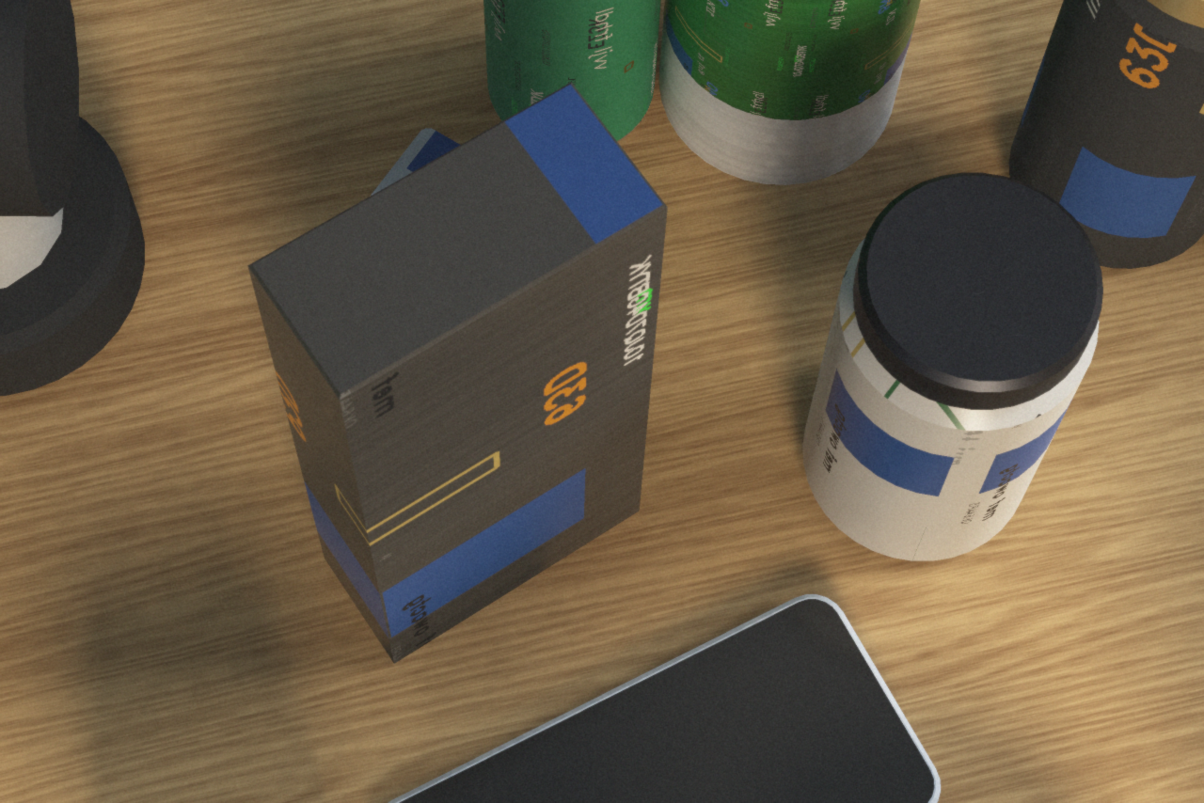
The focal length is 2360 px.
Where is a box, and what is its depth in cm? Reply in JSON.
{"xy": [471, 366], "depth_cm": 53.0}
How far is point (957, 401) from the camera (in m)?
0.588
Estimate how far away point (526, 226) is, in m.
0.519
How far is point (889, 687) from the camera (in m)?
0.676
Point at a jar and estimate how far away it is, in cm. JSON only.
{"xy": [950, 364], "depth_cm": 58.1}
